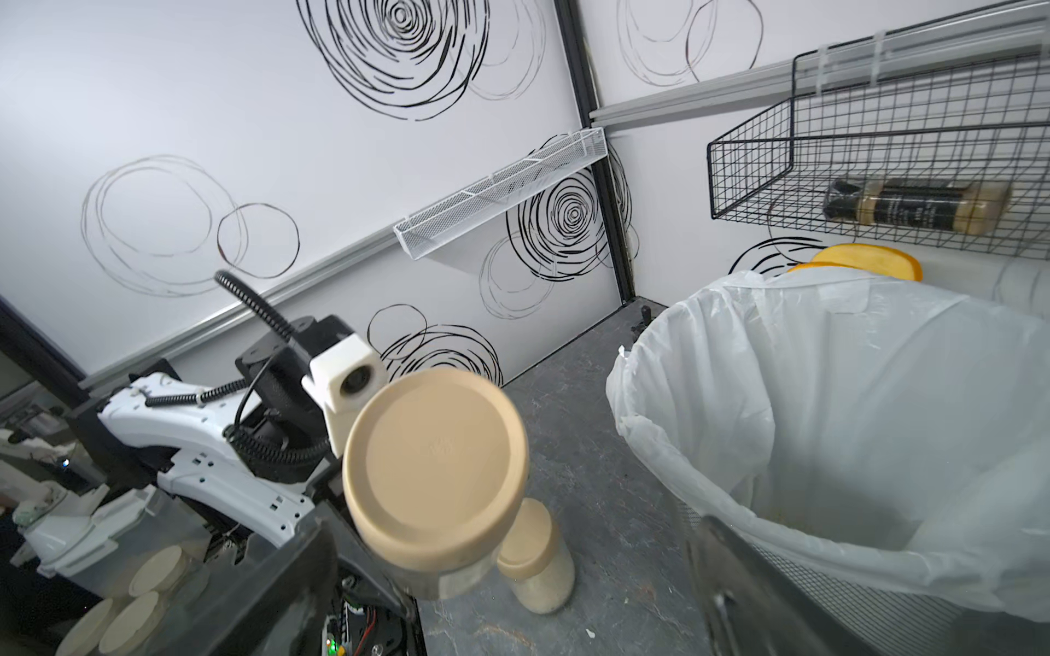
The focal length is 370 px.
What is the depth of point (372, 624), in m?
0.505
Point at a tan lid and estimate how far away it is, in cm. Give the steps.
Location: (435, 458)
Edge pixels: (346, 448), (523, 492)
Apparent size = sqrt((523 - 346)**2 + (492 - 448)**2) = 182 px
Actual size ~ 7.8 cm
Distance from the camera = focal length * actual size / apparent size = 370 * 7.8 / 182 = 15.9 cm
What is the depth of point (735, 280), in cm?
36.8
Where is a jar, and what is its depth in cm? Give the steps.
Location: (537, 568)
Edge pixels: (504, 576), (563, 540)
Apparent size = sqrt((563 - 504)**2 + (576 - 540)**2) = 69 px
Actual size ~ 7.7 cm
Distance from the camera = focal length * actual size / apparent size = 370 * 7.7 / 69 = 41.3 cm
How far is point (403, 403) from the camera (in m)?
0.174
